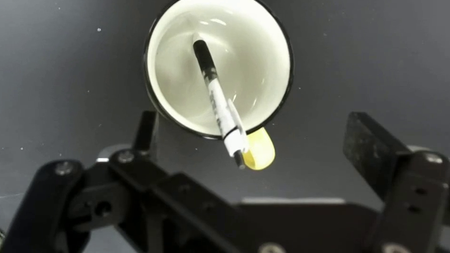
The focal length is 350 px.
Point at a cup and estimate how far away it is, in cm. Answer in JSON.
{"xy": [221, 14], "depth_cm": 24.1}
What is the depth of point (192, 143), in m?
0.292
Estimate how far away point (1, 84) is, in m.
0.272
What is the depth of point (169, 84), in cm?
28.6
